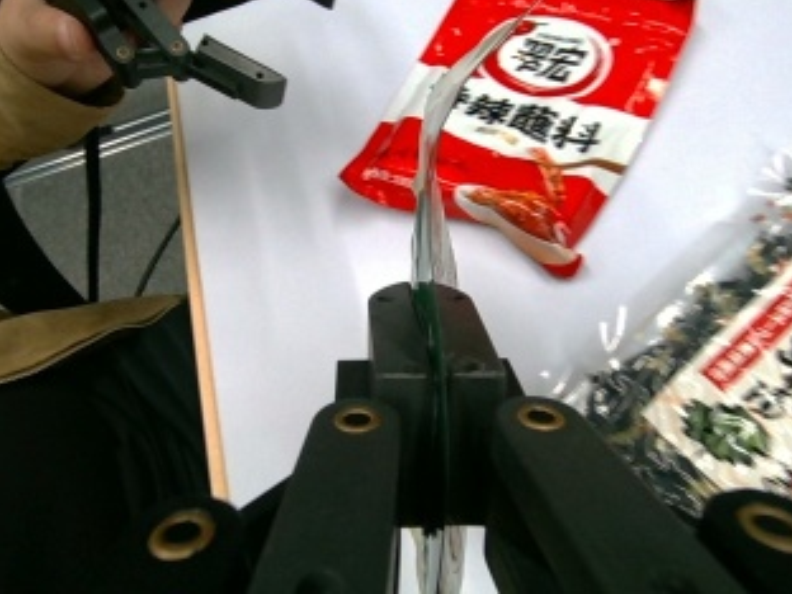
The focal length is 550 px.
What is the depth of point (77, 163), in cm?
131.6
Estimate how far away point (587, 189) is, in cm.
31.1
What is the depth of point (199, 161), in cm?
38.7
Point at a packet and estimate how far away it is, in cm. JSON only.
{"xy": [559, 97], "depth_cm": 34.8}
